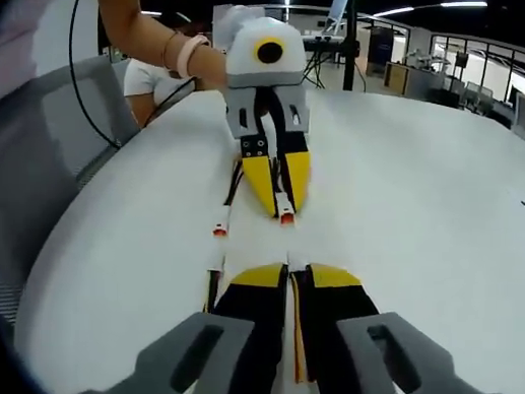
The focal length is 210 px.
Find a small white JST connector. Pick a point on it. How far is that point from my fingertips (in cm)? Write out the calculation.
Where the fingertips would meet: at (308, 258), depth ~ 12.8 cm
Small white JST connector: at (285, 210), depth ~ 16.1 cm
Forward = object depth - fingertip depth = 16.1 - 12.8 = 3.3 cm
Right of the fingertips ~ -1.5 cm
Down from the fingertips ~ -2.5 cm
Straight-line distance = sqrt(forward**2 + right**2 + down**2) = sqrt(3.3**2 + (-1.5)**2 + (-2.5)**2) = 4.4 cm
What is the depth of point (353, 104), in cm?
45.8
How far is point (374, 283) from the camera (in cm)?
11.5
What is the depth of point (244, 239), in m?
0.14
